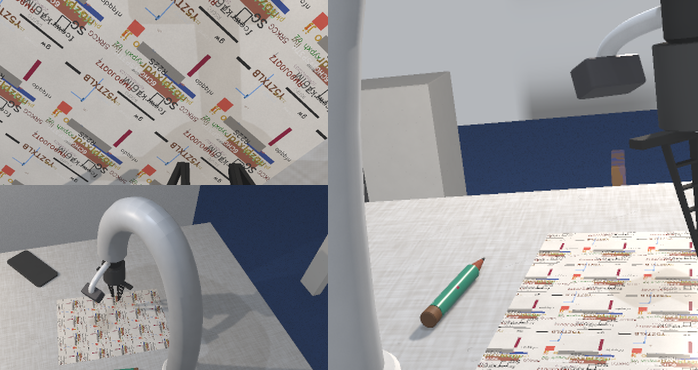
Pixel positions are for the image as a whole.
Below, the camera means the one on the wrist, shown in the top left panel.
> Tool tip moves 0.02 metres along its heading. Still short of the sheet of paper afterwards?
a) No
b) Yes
b
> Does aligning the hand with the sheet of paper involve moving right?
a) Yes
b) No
b
